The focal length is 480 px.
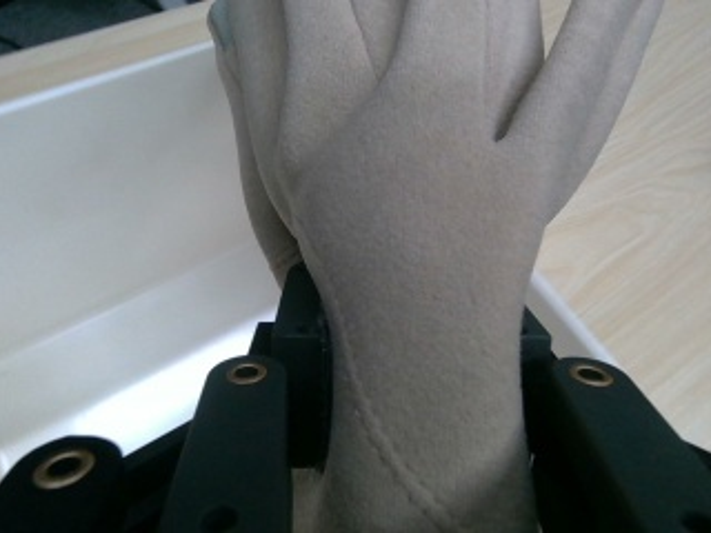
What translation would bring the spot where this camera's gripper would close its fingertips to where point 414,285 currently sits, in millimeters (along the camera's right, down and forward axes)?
(2, -4, -35)

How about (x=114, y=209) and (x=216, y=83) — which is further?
(x=114, y=209)

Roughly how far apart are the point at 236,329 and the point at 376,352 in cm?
21.8

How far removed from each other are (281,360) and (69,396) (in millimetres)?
233

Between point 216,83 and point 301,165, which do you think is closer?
point 301,165

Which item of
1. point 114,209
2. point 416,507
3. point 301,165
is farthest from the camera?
point 114,209

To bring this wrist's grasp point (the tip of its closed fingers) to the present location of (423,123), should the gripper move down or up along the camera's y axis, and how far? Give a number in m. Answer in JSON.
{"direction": "up", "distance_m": 0.033}

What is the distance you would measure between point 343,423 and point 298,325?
0.056ft

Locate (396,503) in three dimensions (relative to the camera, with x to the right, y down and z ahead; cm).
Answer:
(0.6, 3.4, 7.0)

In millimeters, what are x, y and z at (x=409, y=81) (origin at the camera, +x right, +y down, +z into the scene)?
(10, -34, 88)

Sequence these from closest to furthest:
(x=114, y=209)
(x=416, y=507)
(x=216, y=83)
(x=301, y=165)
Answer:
(x=416, y=507), (x=301, y=165), (x=216, y=83), (x=114, y=209)

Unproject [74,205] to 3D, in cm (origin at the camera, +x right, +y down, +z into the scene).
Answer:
(-12.5, -2.7, 21.2)

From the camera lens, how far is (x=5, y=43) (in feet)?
4.218

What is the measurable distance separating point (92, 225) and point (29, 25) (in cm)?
150.8

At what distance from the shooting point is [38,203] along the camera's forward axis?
20.1 cm

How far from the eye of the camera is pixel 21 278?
22.7 cm

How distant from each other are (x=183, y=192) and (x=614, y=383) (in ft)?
0.720

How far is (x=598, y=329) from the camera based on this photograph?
31.4cm

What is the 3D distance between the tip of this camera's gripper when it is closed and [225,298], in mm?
196

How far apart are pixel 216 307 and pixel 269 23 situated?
8.20 inches

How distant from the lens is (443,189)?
83 millimetres

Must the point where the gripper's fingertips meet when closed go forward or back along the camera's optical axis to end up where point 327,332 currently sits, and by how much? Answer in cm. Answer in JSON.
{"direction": "back", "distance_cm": 3.1}

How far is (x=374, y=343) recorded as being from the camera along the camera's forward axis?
78 millimetres

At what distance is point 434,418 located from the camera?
7.2cm

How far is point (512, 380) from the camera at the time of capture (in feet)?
0.243

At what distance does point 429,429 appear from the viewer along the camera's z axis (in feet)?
0.236

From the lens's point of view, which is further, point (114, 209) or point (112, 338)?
point (112, 338)
